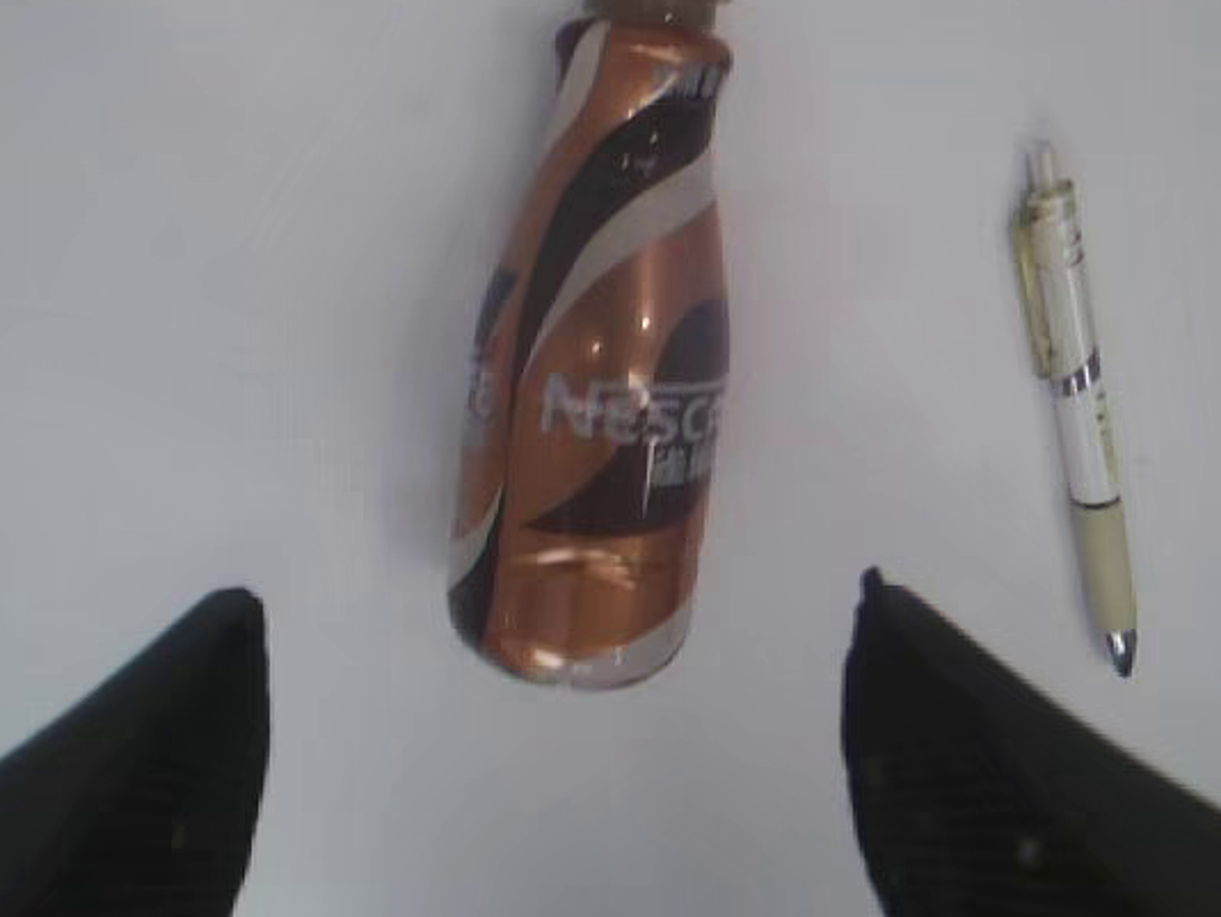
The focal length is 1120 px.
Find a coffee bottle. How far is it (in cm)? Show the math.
Pixel: (604, 355)
Opposite edges: (496, 269), (725, 297)
Size in the image = √((725 - 496)² + (297 - 269)²) = 231 px
Actual size ≈ 4.9 cm
Distance = focal length × actual size / size in the image = 1120 × 4.9 / 231 = 23.8 cm
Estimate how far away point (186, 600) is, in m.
0.286
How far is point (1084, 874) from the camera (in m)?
0.072
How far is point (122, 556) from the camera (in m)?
0.281
